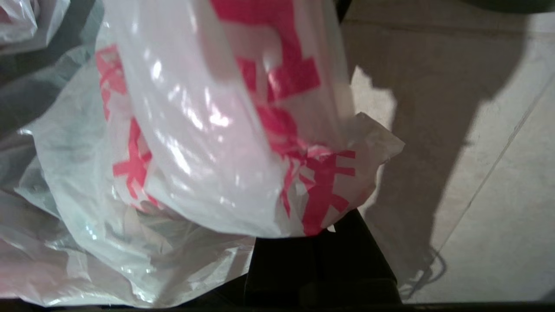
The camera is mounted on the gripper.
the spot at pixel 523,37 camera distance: 24.6 cm.
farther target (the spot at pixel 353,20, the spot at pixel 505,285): The spot at pixel 505,285.
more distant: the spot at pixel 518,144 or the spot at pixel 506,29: The spot at pixel 518,144.
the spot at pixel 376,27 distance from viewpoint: 28.3 cm.
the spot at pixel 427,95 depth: 30.3 cm.
